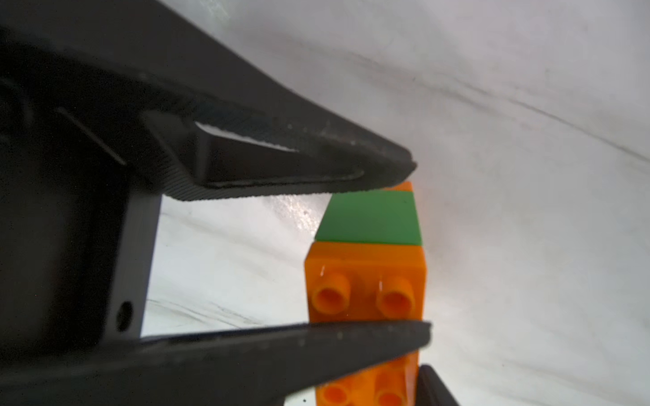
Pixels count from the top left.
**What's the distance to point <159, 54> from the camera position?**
0.051 meters

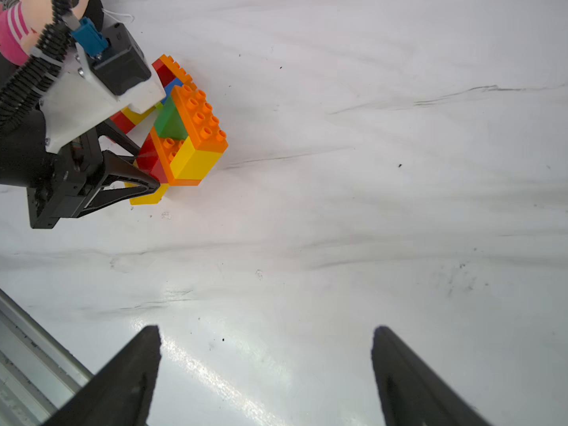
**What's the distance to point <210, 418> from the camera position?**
0.271 meters

